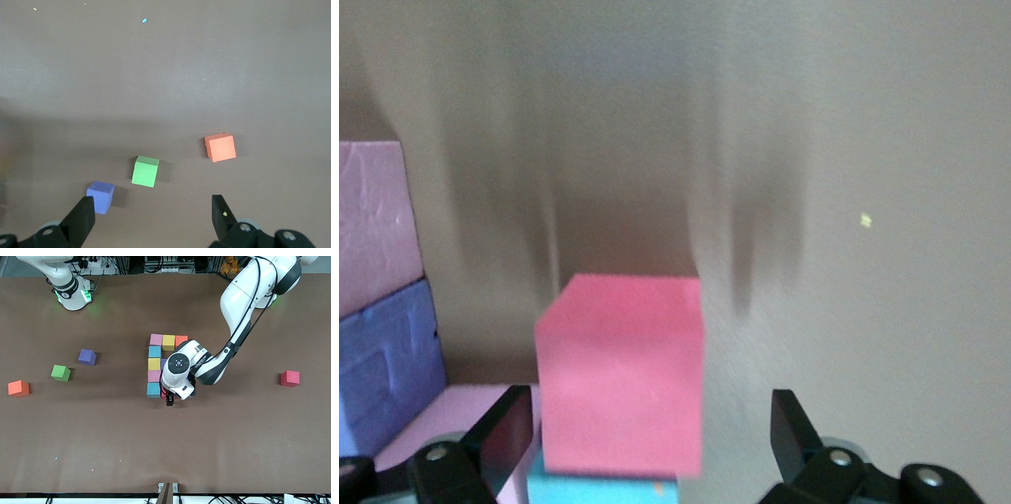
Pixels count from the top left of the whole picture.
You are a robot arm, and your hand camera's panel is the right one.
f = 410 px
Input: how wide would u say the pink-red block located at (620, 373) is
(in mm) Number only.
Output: 53
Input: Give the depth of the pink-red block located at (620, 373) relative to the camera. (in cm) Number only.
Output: 13.2
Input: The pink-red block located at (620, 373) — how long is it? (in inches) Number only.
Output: 3.2
